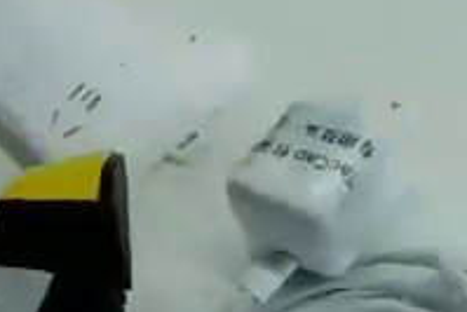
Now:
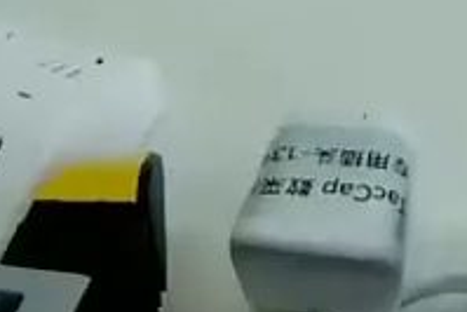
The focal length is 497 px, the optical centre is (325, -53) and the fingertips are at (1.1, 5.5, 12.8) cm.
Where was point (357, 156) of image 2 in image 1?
[333, 134]
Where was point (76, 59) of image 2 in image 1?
[177, 37]
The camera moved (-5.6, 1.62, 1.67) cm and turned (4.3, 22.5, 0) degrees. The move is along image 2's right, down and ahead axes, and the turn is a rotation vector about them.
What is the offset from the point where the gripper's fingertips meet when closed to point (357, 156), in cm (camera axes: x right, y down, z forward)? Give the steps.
Match in image 1: (333, 134)
Lens distortion: significant, but it mostly cancels in the depth
With the camera's turn undone = (333, 134) rotated by (-4.3, -22.5, 0) degrees = (125, 195)
Disparity in x = 125 − 357 = -232 px
Pixels from centre = 125 − 325 = -200 px
Depth = (focal length × move right − pixels from centre × move ahead) ÷ disparity = (497 × (-5.6) − (-200) × 1.67) ÷ (-232) = (-2783.2 − (-334)) ÷ (-232) = -2449.2 ÷ (-232) = 10.6 cm
Right of the camera ≈ 0.7 cm
Down from the camera ≈ 4.8 cm
From the fingertips = (right, down, depth) − fingertips = (0.7, 4.8, 10.6) − (1.1, 5.5, 12.8) = (-0.4, -0.7, -2.2) cm
Would closing now pinch that exact spot? yes
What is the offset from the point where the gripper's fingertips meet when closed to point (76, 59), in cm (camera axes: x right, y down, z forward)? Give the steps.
Match in image 1: (177, 37)
Lens distortion: too large to triangulate
Depth ≈ 14.7 cm
Right of the camera ≈ -8.3 cm
Down from the camera ≈ 3.7 cm
From the fingertips = (right, down, depth) − fingertips = (-8.3, 3.7, 14.7) − (1.1, 5.5, 12.8) = (-9.4, -1.8, 1.9) cm
Would closing now pinch that exact spot? no
